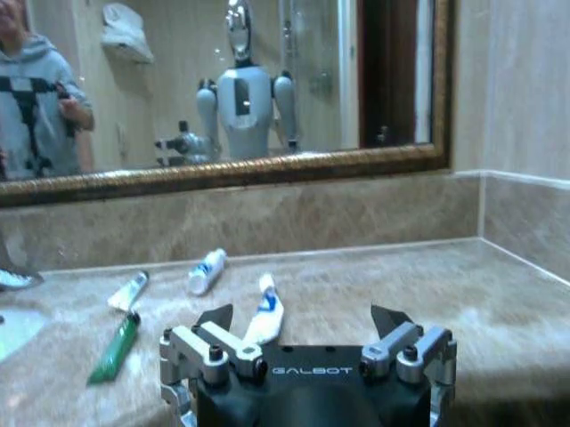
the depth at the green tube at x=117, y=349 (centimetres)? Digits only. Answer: 38.2
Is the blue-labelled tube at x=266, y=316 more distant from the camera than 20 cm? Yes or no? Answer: Yes.
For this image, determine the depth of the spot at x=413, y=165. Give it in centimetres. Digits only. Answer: 67.5
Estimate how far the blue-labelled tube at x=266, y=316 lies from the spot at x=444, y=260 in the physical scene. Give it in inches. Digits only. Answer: 15.9
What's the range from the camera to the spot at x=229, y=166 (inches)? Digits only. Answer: 26.3
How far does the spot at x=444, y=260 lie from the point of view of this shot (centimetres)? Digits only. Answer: 60.6
